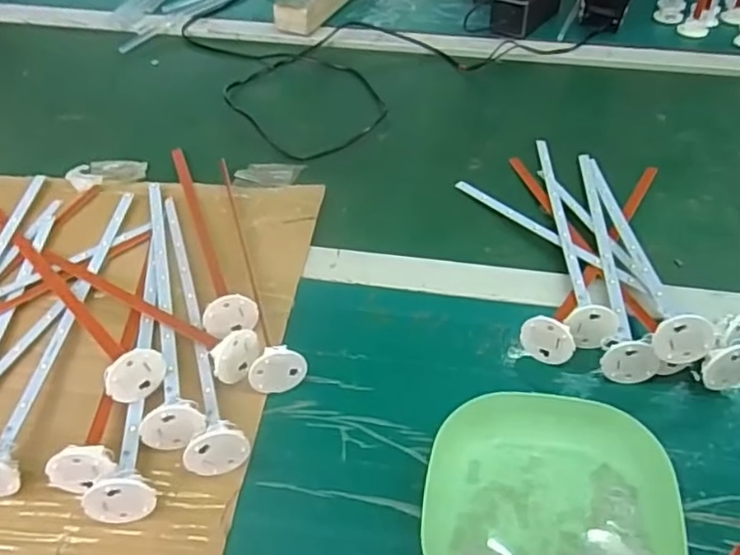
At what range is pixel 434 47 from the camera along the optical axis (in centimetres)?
83.9

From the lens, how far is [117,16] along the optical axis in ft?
3.054

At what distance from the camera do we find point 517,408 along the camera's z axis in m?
0.416

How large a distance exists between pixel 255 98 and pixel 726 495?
0.622 metres

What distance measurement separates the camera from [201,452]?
38.9 cm

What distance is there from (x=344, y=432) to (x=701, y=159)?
0.481 meters

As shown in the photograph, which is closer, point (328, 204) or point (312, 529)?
point (312, 529)

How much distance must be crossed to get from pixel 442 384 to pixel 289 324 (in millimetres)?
128

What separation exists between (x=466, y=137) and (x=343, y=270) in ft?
0.810

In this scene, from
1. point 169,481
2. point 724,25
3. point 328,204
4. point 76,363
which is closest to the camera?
point 169,481

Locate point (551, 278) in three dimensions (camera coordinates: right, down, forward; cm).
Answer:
(15.0, 0.1, 51.0)

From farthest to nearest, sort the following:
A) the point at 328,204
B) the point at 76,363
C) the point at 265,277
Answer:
the point at 328,204 → the point at 265,277 → the point at 76,363

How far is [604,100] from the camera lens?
0.719m

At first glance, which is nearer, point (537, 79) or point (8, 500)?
point (8, 500)

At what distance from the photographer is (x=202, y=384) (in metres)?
0.440

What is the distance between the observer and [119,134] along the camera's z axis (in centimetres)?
73.1

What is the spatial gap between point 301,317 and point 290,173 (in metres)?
0.201

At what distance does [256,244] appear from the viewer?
55.2 cm

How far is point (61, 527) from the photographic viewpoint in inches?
15.45

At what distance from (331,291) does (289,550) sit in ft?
0.675

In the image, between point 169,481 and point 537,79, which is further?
point 537,79

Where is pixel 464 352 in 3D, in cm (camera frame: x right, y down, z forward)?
(7.1, 5.6, 46.7)

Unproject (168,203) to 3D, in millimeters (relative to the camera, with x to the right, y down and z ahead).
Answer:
(-184, -68, 599)
